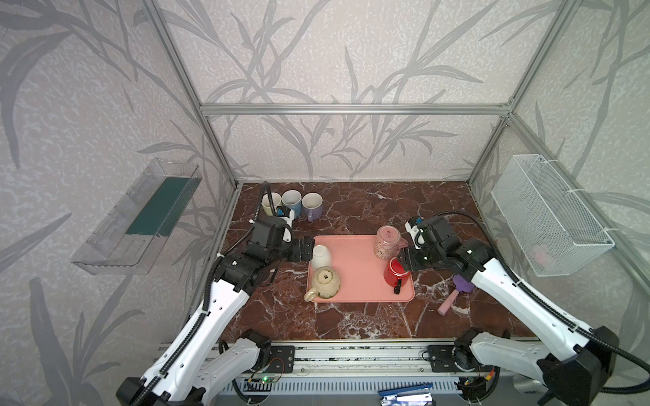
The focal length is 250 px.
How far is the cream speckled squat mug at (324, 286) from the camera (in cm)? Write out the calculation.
Opposite edges: (311, 282), (338, 291)
Real size ≈ 9.4 cm
Size in pixels = √((338 - 311)² + (291 - 282)²) = 28 px
Distance = focal length · real size / size in pixels = 250 · 9.4 / 28 = 83.9 cm
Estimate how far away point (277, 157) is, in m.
1.171
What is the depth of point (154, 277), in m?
0.772
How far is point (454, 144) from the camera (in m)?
1.133
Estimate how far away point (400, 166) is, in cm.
122.7
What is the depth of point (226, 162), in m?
1.161
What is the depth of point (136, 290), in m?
0.697
